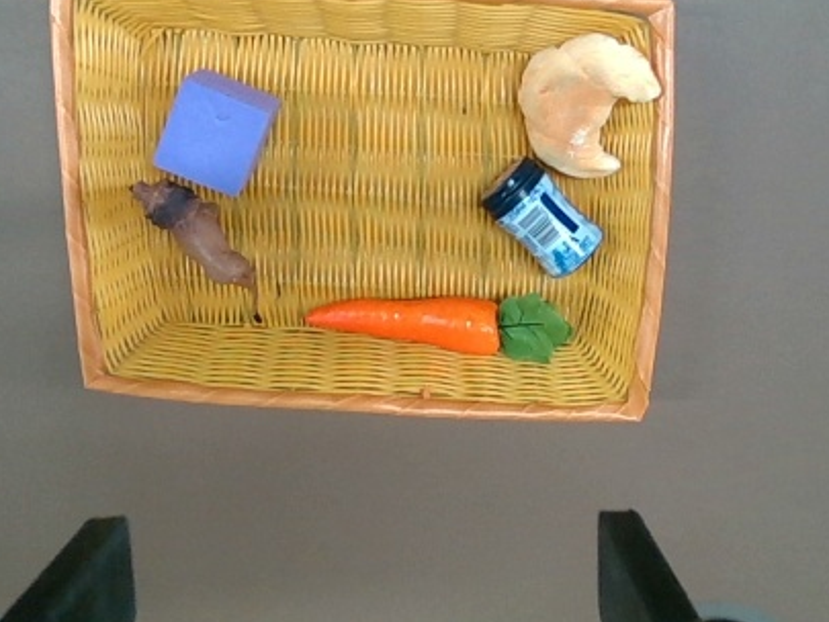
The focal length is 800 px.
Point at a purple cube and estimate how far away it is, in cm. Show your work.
Position in the image: (213, 140)
Edges: (195, 182), (236, 80)
Size in pixels = sqrt((236 - 195)**2 + (182 - 80)**2) = 110 px
Physical size ~ 7.4 cm
Distance from the camera = focal length * physical size / size in pixels = 800 * 7.4 / 110 = 53.8 cm
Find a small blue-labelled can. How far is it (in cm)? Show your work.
Position in the image: (527, 203)
Edges: (501, 175), (583, 263)
Size in pixels = sqrt((583 - 501)**2 + (263 - 175)**2) = 120 px
Physical size ~ 8.2 cm
Distance from the camera = focal length * physical size / size in pixels = 800 * 8.2 / 120 = 54.7 cm
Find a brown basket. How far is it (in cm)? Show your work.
Position in the image: (396, 74)
Edges: (65, 181), (668, 209)
Size in pixels = sqrt((668 - 65)**2 + (209 - 181)**2) = 604 px
Physical size ~ 39.1 cm
Distance from the camera = focal length * physical size / size in pixels = 800 * 39.1 / 604 = 51.8 cm
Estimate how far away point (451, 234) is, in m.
0.577
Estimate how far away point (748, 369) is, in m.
0.595
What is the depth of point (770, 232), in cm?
57.5
